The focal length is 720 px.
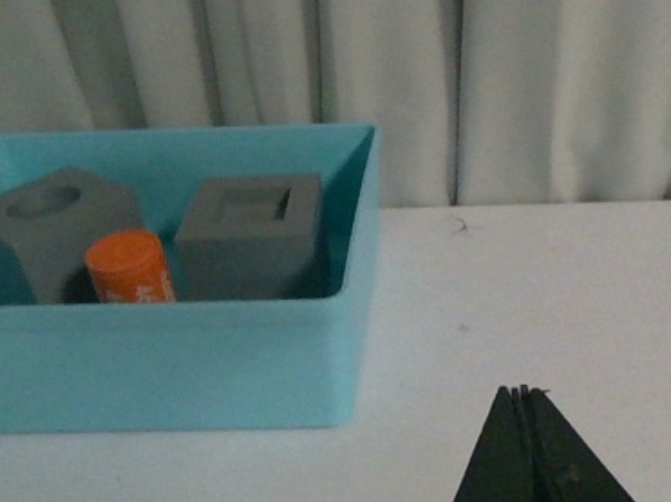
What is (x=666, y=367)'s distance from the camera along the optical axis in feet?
1.495

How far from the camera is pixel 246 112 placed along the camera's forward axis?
2.017 ft

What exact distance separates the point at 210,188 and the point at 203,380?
0.167 m

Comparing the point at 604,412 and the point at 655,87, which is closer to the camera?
the point at 604,412

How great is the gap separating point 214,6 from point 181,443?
0.324 metres

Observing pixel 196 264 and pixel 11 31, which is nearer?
pixel 196 264

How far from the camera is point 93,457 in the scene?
450 mm

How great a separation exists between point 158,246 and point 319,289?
11.1 centimetres

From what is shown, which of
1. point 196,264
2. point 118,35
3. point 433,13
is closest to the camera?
point 196,264

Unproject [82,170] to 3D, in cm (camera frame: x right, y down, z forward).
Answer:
(-19.3, -6.2, 58.5)

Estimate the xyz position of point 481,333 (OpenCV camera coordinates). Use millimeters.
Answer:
(104, 59, 505)

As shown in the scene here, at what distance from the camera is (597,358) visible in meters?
0.469

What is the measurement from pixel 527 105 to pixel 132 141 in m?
0.321

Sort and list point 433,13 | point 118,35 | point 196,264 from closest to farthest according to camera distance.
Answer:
point 196,264, point 433,13, point 118,35

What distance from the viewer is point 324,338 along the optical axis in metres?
0.396

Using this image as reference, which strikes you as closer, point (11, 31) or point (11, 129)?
point (11, 31)

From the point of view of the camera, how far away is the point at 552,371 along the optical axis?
1.524 ft

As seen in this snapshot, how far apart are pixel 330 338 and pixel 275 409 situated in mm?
69

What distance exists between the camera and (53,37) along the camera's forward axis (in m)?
0.602

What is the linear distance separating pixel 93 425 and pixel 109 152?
0.788 ft

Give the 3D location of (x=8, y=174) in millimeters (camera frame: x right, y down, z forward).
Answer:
(-261, -62, 618)

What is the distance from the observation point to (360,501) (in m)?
0.399

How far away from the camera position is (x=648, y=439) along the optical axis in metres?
0.408
